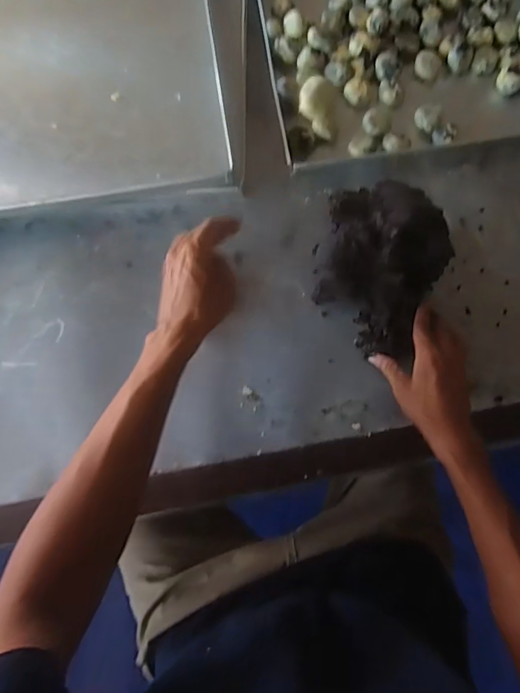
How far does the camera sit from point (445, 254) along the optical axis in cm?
50.4

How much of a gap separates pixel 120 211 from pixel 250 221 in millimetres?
176

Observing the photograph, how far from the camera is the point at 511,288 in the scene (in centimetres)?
55.5

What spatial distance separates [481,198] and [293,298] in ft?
0.961

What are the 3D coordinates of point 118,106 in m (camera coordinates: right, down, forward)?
(-0.192, -0.340, 0.647)

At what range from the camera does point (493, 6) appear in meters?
0.636

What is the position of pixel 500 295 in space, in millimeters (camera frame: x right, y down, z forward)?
(303, -69, 555)

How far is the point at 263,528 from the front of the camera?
0.658m

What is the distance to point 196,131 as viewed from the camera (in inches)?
24.45

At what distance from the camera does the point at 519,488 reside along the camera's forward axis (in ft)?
4.096

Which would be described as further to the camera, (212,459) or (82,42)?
(82,42)

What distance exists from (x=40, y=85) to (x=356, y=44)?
451mm

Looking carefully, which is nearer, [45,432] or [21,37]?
[45,432]

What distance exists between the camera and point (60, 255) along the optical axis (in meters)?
0.625

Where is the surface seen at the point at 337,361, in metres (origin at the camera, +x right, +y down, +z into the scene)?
(0.096, 0.011, 0.556)

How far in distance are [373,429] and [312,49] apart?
0.535 meters

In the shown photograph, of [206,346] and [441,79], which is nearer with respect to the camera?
[206,346]

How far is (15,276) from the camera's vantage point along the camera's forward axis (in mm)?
626

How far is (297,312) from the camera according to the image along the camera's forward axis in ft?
1.894

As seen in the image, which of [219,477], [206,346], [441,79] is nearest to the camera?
[219,477]

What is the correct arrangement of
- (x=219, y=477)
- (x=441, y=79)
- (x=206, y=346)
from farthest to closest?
1. (x=441, y=79)
2. (x=206, y=346)
3. (x=219, y=477)

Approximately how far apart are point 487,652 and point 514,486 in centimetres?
83.7

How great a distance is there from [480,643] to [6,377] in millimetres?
611
